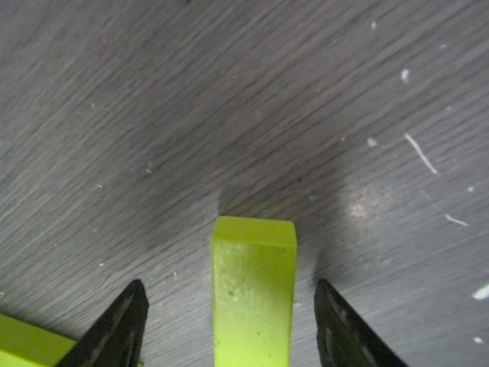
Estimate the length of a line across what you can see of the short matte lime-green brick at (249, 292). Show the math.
Actual span ≈ 2.7 cm
Edges: (212, 292), (293, 292)
Apparent span = 293 − 212 = 81 px
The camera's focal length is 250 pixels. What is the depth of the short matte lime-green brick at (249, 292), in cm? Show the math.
Distance from the camera = focal length × actual span / apparent span = 250 × 2.7 / 81 = 8.3 cm
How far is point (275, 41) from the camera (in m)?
0.078
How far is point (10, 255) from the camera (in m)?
0.125
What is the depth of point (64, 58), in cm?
9.2
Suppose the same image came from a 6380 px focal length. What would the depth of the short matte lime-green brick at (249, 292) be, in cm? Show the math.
Distance from the camera = focal length × actual span / apparent span = 6380 × 2.7 / 81 = 212.7 cm
